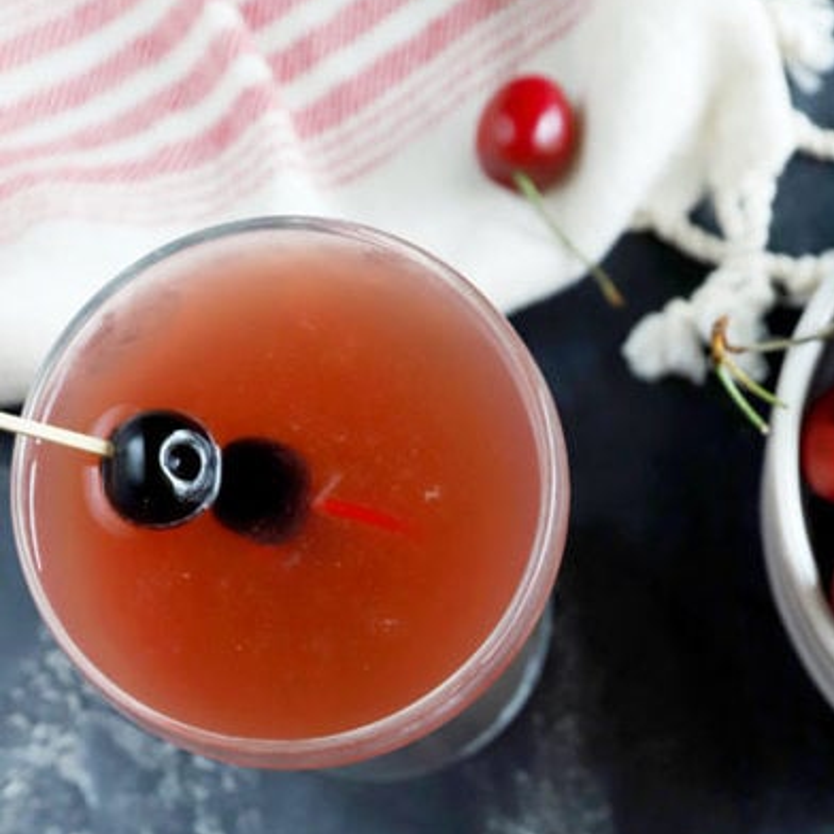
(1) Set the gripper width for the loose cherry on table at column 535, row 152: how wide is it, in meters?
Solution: Around 0.018 meters.
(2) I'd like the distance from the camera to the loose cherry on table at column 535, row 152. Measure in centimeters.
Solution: Around 53.5 centimeters.
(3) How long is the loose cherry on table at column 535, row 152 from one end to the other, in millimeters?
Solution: Around 43 millimeters.
